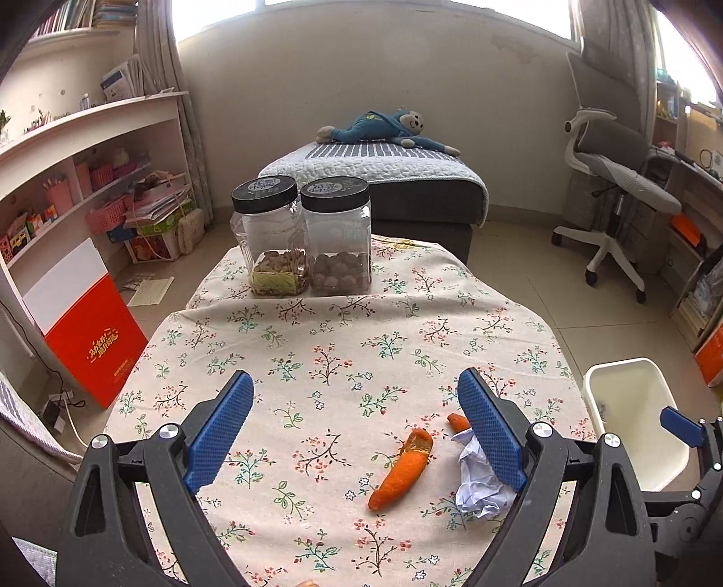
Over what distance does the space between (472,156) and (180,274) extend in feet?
4.474

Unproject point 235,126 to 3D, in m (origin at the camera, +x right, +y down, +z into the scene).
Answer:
(-0.553, -0.793, 1.017)

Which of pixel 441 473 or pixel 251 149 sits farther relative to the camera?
pixel 251 149

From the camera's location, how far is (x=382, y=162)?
60.0cm

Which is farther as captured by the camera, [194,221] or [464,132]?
[194,221]

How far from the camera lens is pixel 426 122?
996 millimetres

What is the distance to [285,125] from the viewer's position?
1.029 m

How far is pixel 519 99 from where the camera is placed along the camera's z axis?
847 mm

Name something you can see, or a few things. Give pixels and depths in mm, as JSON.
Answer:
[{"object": "tabletop", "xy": [362, 325], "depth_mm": 371}]

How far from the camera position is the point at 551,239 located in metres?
1.112

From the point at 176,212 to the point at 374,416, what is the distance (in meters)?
1.179

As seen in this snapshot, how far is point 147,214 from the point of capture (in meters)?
0.843

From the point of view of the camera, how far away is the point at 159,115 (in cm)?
73.9

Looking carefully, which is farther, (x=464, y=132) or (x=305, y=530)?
(x=464, y=132)

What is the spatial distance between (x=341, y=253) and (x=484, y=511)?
34.0cm

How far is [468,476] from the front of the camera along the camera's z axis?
0.190m

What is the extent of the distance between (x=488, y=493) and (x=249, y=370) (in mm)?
285

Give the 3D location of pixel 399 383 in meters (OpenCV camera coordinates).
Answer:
(0.048, 0.094, 0.299)
